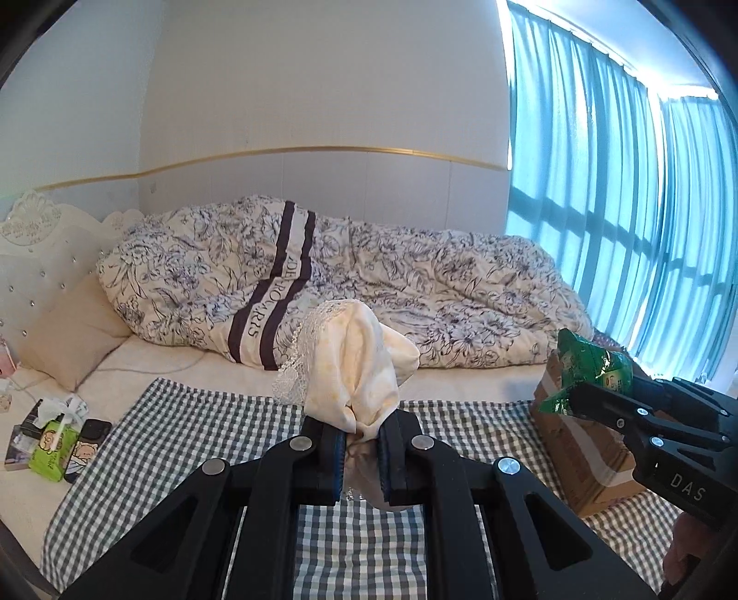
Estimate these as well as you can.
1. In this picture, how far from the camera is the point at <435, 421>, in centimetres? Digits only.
49
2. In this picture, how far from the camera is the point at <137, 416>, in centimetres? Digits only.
41
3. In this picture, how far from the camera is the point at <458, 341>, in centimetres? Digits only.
63
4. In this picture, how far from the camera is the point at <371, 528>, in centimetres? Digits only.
30
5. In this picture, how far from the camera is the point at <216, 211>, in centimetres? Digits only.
91
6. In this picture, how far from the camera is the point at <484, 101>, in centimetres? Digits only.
101
